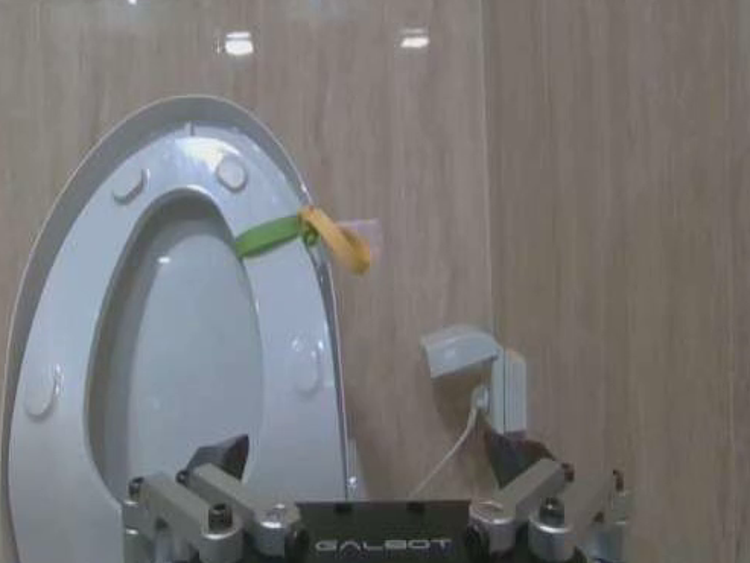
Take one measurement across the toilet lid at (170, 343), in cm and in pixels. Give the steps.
True size ~ 37.7 cm
Edges: (7, 359), (334, 329)
Apparent size = sqrt((334 - 7)**2 + (359 - 329)**2) = 328 px
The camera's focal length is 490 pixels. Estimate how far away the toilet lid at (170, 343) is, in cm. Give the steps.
Depth = focal length * true size / apparent size = 490 * 37.7 / 328 = 56.3 cm
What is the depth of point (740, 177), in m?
0.370
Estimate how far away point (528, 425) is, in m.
0.792
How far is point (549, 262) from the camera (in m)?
0.692
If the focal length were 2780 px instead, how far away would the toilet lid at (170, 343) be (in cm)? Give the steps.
Depth = focal length * true size / apparent size = 2780 * 37.7 / 328 = 319.5 cm
